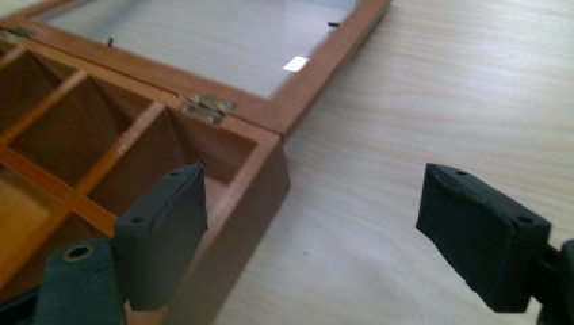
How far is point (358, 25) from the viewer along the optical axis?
197 millimetres

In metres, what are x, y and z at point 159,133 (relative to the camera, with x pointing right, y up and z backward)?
(-0.066, 0.015, -0.152)

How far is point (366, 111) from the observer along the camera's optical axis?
19.7 cm

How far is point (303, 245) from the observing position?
0.513 feet

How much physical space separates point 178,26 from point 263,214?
0.215 metres

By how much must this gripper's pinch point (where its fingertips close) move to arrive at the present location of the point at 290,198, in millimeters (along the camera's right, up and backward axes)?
(-7, -14, -59)

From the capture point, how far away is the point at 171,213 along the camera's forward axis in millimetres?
69

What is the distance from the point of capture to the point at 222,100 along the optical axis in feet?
0.489

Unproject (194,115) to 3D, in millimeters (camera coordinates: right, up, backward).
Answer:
(-46, 23, -145)

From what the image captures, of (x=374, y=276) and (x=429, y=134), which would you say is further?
(x=429, y=134)

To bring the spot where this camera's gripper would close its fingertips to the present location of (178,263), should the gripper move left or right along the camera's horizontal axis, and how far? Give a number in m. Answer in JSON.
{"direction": "left", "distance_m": 0.036}

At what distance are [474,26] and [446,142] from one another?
11.8 centimetres

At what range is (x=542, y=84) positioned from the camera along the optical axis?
0.633 ft

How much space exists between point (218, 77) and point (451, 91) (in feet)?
0.554

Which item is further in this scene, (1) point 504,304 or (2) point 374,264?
(2) point 374,264

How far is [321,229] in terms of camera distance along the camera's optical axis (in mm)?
160

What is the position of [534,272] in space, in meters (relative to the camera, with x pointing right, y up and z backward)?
(0.056, -0.025, -0.067)

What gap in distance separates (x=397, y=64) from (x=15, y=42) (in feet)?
0.864

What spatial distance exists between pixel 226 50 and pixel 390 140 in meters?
0.153

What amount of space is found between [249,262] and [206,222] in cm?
7.2

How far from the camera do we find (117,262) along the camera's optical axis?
61 millimetres

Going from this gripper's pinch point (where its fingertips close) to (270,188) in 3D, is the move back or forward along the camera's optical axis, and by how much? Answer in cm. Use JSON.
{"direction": "forward", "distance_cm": 3.3}

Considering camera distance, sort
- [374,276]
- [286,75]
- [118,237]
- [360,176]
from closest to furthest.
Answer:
1. [118,237]
2. [374,276]
3. [360,176]
4. [286,75]

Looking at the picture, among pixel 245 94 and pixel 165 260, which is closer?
pixel 165 260

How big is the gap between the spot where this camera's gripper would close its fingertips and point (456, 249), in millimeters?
53

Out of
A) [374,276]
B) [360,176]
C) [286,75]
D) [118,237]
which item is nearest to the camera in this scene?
[118,237]

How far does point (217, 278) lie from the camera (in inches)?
5.03
